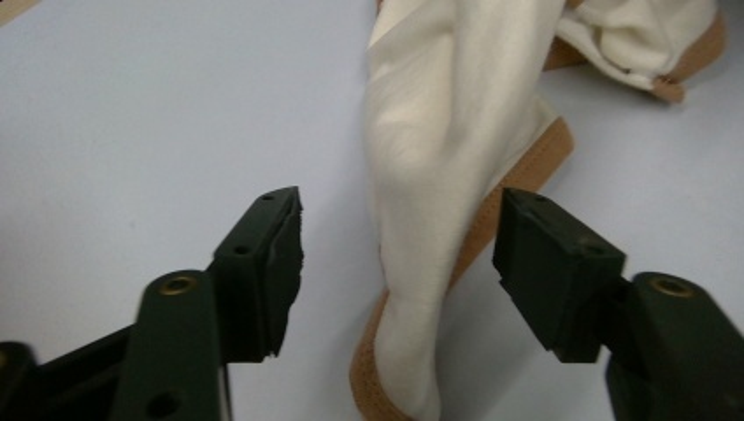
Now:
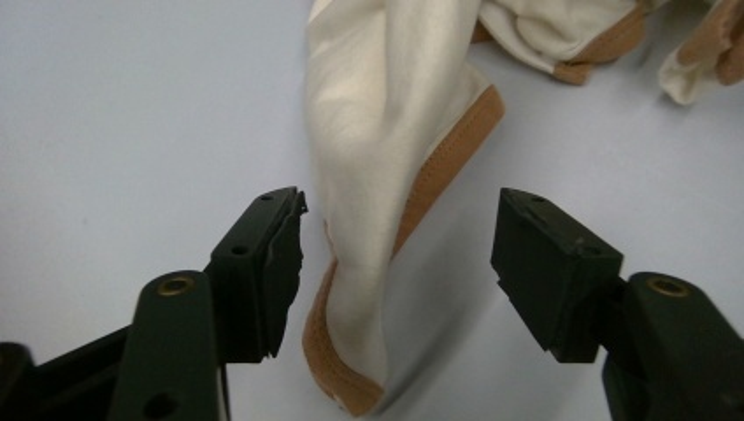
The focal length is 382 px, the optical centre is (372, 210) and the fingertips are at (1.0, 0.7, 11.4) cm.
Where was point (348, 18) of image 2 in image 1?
[411, 42]
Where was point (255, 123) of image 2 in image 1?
[309, 138]
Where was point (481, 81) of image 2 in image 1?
[548, 112]
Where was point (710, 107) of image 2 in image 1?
out of view
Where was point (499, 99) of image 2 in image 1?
[568, 132]
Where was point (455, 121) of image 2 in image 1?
[521, 153]
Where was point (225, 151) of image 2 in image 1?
[276, 164]
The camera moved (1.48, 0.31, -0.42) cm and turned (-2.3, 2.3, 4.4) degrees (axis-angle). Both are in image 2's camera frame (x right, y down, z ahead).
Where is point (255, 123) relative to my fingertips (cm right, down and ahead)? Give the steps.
In image 1: (309, 138)
Lens distortion: small
With the camera's turn undone = (309, 138) rotated by (2.3, -2.3, -4.4) degrees = (287, 127)
Shift in x = 287 - 255 = 32 px
Pixels from centre = 287 - 372 = -85 px
Depth = (focal length · move right - pixels from centre · move ahead) / shift = (382 · 1.48 - (-85) · (-0.42)) / 32 = (565.36 - 35.7) / 32 = 529.66 / 32 = 16.6 cm
Right of the camera = (x - centre x) · depth / focal length = (255 - 372) · 16.6 / 382 = -5.1 cm
Down from the camera = (y - centre y) · depth / focal length = (123 - 210) · 16.6 / 382 = -3.8 cm
Offset = (right, down, depth) - fingertips = (-5.1, -3.8, 16.6) - (1.0, 0.7, 11.4) = (-6.1, -4.5, 5.2) cm
Between the fingers? no
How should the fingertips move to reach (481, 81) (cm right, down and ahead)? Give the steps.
In image 1: (548, 112)
Lens distortion: small
With the camera's turn undone = (548, 112) rotated by (2.3, -2.3, -4.4) degrees = (523, 85)
Shift in x = 523 - 481 = 42 px
Pixels from centre = 523 - 372 = 151 px
Depth = (focal length · move right - pixels from centre · move ahead) / shift = (382 · 1.48 - 151 · (-0.42)) / 42 = (565.36 - (-63.42)) / 42 = 628.78 / 42 = 15.0 cm
Right of the camera = (x - centre x) · depth / focal length = (481 - 372) · 15.0 / 382 = 4.3 cm
Down from the camera = (y - centre y) · depth / focal length = (81 - 210) · 15.0 / 382 = -5.1 cm
Offset = (right, down, depth) - fingertips = (4.3, -5.1, 15.0) - (1.0, 0.7, 11.4) = (3.3, -5.8, 3.6) cm
Between the fingers? no
